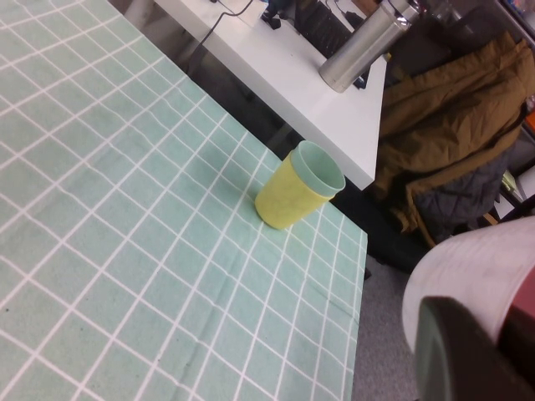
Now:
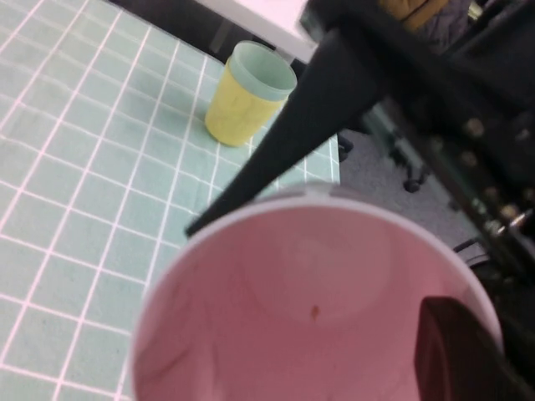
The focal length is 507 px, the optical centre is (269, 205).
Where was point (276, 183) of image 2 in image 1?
[305, 271]
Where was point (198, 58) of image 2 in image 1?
[260, 149]
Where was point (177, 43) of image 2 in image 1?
[245, 132]
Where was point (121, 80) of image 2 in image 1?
[193, 148]
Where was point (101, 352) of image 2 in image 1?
[123, 371]
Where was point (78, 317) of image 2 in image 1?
[111, 334]
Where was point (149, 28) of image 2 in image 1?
[225, 115]
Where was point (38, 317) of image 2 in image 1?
[77, 323]
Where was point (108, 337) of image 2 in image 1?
[131, 361]
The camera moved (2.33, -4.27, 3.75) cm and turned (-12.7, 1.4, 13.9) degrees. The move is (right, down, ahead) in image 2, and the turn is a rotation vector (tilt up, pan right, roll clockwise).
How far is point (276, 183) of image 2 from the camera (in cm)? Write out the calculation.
In image 1: (305, 271)
Lens distortion: small
With the camera's turn undone = (305, 271) rotated by (12.7, -1.4, -13.9) degrees = (294, 150)
Shift in y = 150 - 183 = -33 px
Pixels from centre = 150 - 205 = -55 px
Depth = (focal length * move down - pixels from centre * move ahead) / shift = (507 * (-4.27) - (-55) * 3.75) / (-33) = (-2164.89 - (-206.25)) / (-33) = -1958.64 / (-33) = 59.4 cm
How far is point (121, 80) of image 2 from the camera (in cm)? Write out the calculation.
In image 1: (193, 148)
Lens distortion: small
With the camera's turn undone = (193, 148) rotated by (12.7, -1.4, -13.9) degrees = (150, 53)
Shift in x = 150 - 121 = 29 px
Pixels from centre = 150 - 269 = -119 px
Depth = (focal length * move right - pixels from centre * move ahead) / shift = (507 * 2.33 - (-119) * 3.75) / 29 = (1181.31 - (-446.25)) / 29 = 1627.56 / 29 = 56.1 cm
